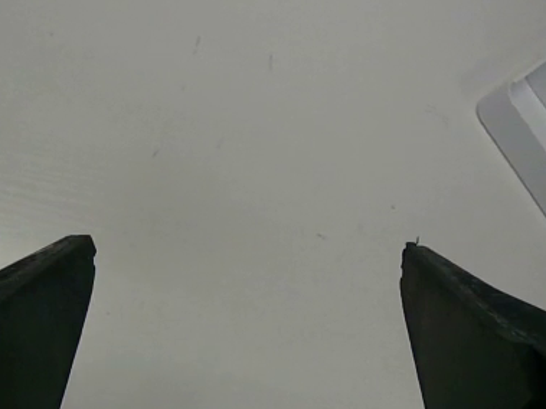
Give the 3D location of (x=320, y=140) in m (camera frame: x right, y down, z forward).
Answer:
(0.039, -0.054, 0.472)

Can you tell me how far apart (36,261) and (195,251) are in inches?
11.06

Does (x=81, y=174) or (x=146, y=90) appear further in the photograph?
(x=146, y=90)

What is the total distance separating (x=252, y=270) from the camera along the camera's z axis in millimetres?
416

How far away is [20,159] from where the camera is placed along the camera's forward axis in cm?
37.2

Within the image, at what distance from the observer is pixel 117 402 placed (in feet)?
1.167

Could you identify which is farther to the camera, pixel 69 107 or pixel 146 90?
pixel 146 90

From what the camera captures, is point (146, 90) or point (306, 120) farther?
point (306, 120)

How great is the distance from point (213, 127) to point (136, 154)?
6.6 cm

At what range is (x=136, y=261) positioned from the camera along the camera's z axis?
0.384m

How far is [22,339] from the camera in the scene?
109 mm

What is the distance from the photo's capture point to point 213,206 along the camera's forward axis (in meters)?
0.418

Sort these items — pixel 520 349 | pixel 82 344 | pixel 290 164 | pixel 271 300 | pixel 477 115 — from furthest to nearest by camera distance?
pixel 477 115 → pixel 290 164 → pixel 271 300 → pixel 82 344 → pixel 520 349

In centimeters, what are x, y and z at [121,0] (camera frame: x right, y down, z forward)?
(-11.8, -15.8, 43.3)

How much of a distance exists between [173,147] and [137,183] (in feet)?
0.131

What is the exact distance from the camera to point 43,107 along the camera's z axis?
38.7cm

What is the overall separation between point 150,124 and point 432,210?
253 mm

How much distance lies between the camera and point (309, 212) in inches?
17.66

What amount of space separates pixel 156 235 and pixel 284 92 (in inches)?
6.48

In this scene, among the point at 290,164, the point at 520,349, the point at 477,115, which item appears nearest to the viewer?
the point at 520,349

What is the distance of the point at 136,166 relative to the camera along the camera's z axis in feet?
1.318

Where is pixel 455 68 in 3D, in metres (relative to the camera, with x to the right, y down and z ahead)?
(0.182, -0.136, 0.561)

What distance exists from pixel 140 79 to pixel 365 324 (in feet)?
0.832
